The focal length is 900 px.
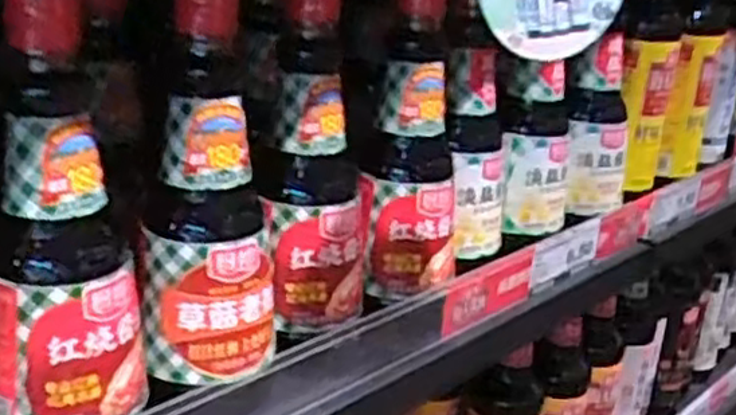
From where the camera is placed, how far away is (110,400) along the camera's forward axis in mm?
401

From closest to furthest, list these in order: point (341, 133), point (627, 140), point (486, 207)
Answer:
point (341, 133), point (486, 207), point (627, 140)

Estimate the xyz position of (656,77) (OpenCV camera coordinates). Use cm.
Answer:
(23.0, -10.4, 72.2)

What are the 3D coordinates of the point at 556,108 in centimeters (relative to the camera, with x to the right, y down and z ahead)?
(13.9, -7.3, 66.4)

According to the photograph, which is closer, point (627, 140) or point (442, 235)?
point (442, 235)

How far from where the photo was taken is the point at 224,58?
1.379 feet

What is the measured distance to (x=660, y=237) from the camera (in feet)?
2.48

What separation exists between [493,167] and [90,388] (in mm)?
312

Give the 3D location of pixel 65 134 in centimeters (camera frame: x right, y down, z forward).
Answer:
(-12.4, -3.0, 36.6)

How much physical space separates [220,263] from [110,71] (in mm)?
122

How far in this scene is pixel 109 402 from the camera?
1.314 feet

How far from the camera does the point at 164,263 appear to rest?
429 millimetres

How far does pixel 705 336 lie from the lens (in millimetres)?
1034

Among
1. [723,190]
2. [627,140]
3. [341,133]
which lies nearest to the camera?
[341,133]

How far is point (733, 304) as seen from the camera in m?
1.09

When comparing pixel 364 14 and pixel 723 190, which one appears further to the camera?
pixel 723 190

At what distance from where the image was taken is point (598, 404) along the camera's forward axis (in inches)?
32.48

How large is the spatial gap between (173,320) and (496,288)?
0.24m

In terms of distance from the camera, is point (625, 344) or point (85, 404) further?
point (625, 344)

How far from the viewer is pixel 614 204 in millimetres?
713

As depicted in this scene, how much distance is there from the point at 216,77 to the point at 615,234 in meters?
0.39

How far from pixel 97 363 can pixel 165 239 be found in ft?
0.22

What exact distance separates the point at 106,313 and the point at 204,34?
0.13 meters
